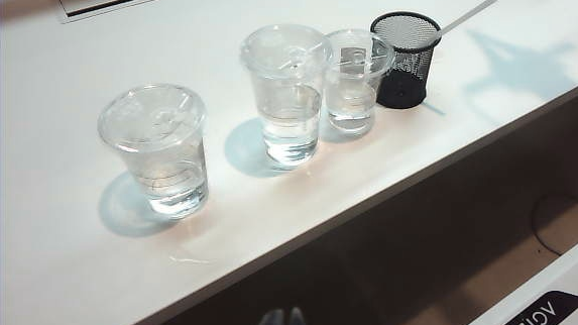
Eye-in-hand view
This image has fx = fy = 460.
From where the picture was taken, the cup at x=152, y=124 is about 430 mm away.
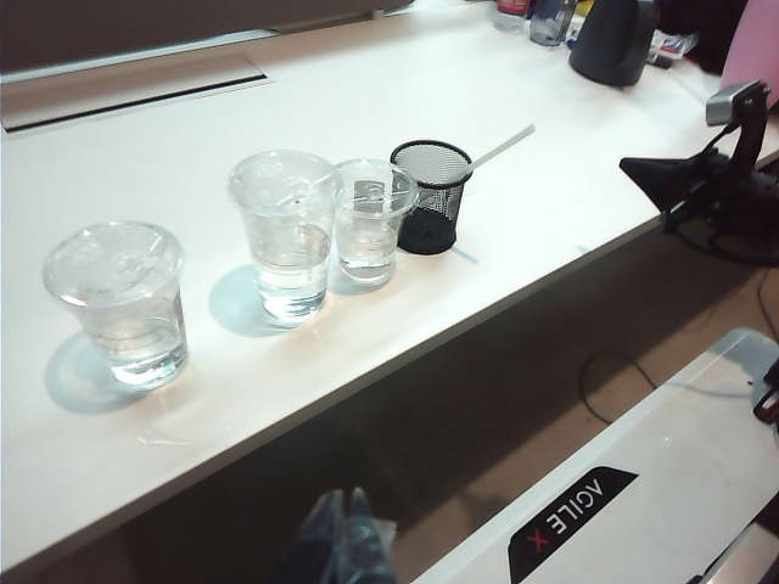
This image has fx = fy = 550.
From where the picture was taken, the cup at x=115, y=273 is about 412 mm away.
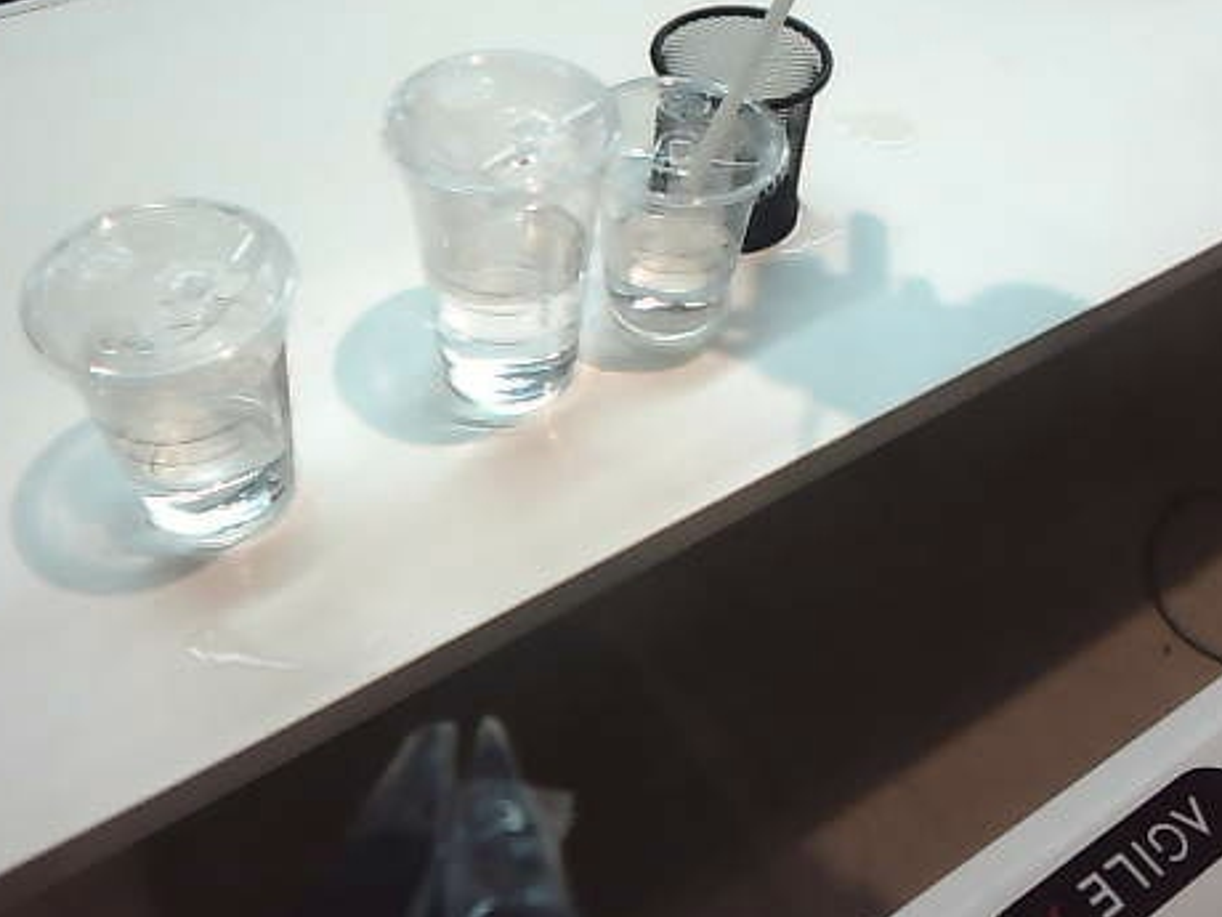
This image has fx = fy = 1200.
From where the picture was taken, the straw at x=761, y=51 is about 498 mm away.
